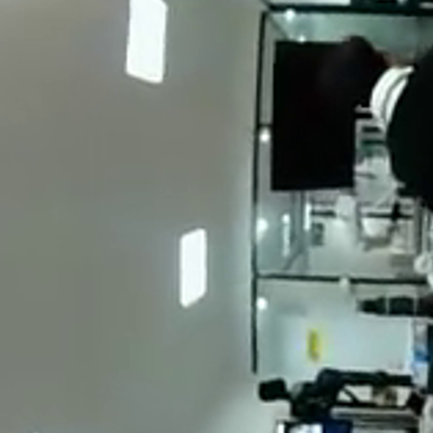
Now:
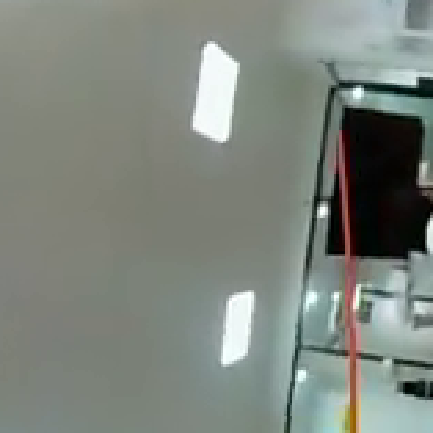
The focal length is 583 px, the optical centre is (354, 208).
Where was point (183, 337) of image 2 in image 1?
[141, 282]
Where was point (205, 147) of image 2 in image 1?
[140, 90]
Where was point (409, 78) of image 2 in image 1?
out of view
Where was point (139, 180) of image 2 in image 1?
[79, 133]
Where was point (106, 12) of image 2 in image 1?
out of view
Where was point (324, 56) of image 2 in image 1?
out of view
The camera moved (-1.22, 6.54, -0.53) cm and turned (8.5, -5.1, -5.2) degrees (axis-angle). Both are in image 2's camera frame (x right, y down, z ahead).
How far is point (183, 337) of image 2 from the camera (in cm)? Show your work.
Same point in image 1: (141, 282)
Lens distortion: too large to triangulate
Estimated depth: about 381.3 cm
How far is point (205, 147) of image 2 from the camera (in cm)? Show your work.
Same point in image 1: (140, 90)
Lens distortion: too large to triangulate
Estimated depth: about 382.5 cm
